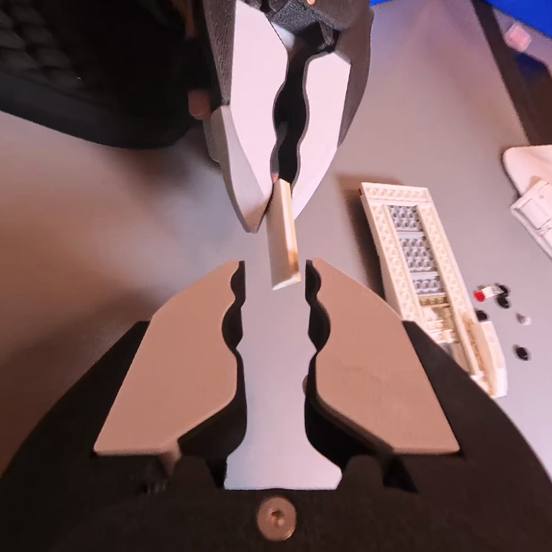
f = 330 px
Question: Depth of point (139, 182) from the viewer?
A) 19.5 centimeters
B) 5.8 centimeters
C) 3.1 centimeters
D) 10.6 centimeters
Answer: A

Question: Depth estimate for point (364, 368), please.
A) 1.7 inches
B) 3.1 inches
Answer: B

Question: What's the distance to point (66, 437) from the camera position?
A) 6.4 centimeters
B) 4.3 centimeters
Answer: A

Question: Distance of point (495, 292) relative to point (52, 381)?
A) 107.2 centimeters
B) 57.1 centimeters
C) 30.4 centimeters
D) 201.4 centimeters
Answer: C

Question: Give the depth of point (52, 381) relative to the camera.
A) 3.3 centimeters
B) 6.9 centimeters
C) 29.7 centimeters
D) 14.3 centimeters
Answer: D

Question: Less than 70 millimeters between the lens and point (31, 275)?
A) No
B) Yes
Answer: A

